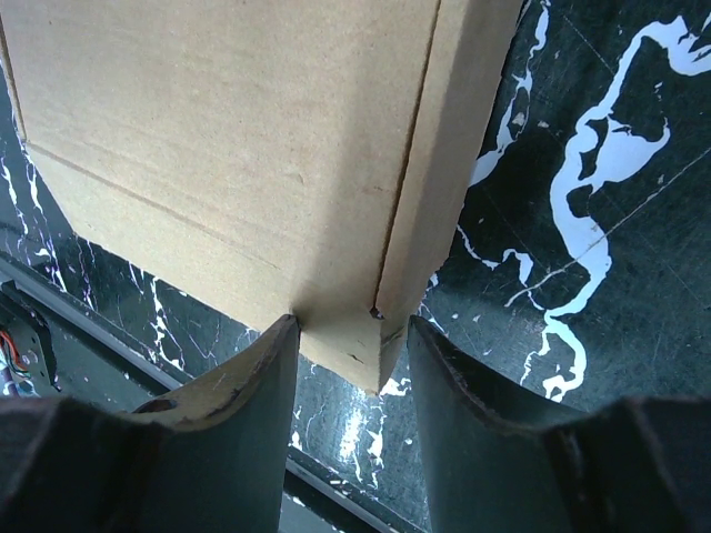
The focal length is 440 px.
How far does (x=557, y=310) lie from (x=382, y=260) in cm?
7.2

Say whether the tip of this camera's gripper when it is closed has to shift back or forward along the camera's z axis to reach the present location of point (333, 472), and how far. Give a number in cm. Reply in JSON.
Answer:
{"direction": "forward", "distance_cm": 9.5}

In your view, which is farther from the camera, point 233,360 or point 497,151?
point 497,151

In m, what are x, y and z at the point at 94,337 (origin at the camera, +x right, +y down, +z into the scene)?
(-0.210, 0.052, 0.342)

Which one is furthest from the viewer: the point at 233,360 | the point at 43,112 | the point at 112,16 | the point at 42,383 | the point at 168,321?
the point at 42,383

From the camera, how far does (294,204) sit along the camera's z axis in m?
0.12

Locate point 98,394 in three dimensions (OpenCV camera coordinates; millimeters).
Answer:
(-226, 107, 373)

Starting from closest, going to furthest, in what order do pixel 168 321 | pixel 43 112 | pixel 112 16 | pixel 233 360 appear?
pixel 233 360 → pixel 112 16 → pixel 43 112 → pixel 168 321

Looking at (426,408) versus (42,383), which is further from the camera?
(42,383)

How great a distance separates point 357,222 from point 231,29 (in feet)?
0.19

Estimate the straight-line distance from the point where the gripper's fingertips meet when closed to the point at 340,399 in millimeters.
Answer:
83

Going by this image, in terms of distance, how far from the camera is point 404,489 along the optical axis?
8.63 inches

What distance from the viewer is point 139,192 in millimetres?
157

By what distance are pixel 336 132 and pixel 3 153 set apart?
0.32 meters

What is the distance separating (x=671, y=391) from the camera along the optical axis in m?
0.14

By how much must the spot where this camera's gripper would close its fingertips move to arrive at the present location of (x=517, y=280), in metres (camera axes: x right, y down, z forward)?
(0.056, -0.016, 0.002)

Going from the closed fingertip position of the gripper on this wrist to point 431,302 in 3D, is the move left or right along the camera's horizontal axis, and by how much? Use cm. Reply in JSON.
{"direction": "right", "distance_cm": 3.0}

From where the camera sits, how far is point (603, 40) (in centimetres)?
11.5

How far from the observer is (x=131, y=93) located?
138 millimetres

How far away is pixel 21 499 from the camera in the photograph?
31 mm

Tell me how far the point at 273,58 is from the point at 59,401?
9.5cm

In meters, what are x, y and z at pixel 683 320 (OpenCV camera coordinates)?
(0.097, 0.015, 0.129)

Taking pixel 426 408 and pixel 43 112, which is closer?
pixel 426 408

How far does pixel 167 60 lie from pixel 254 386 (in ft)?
0.33

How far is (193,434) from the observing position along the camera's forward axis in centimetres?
5.3

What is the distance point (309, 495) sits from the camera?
0.27 m

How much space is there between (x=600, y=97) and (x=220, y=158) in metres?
0.11
